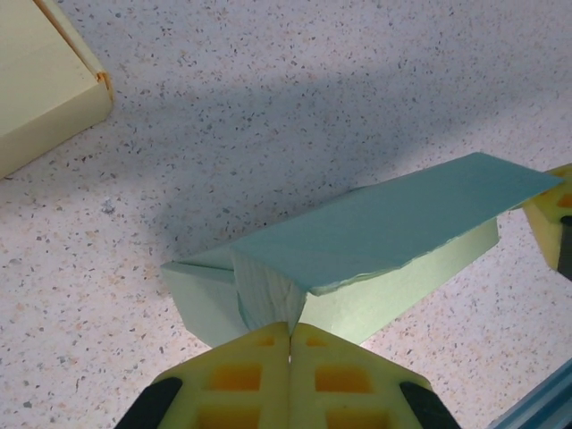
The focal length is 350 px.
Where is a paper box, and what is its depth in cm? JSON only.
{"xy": [340, 268], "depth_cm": 9.7}
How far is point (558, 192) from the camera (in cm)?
15.2
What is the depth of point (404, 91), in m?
0.296
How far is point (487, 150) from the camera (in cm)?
32.4
